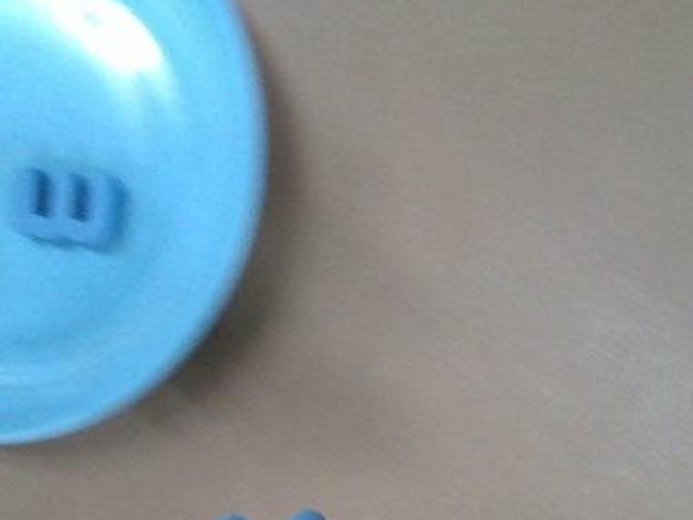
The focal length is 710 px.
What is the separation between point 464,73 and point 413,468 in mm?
141

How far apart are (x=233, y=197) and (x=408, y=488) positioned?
0.400ft

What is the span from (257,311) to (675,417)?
153 millimetres

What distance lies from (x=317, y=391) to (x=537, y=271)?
0.292 feet

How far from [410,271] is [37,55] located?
0.153m

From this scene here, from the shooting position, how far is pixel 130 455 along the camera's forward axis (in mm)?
260

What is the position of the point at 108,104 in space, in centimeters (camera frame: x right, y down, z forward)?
(-8.4, -5.4, 25.1)

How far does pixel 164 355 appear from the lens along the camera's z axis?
23.4cm

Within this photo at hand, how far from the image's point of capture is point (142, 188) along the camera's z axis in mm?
249

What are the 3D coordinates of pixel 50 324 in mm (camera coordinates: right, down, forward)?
(-108, 24, 250)

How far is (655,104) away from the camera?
0.246 m

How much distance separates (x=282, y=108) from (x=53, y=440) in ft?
0.501

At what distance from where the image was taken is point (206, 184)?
246mm

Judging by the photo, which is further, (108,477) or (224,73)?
(108,477)

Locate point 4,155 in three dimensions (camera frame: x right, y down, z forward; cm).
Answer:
(-12.4, -3.8, 25.5)

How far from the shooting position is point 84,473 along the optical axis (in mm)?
261

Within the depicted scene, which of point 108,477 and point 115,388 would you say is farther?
point 108,477

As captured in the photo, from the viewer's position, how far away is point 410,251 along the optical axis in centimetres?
25.2

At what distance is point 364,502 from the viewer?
254mm

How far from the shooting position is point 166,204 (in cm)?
24.8
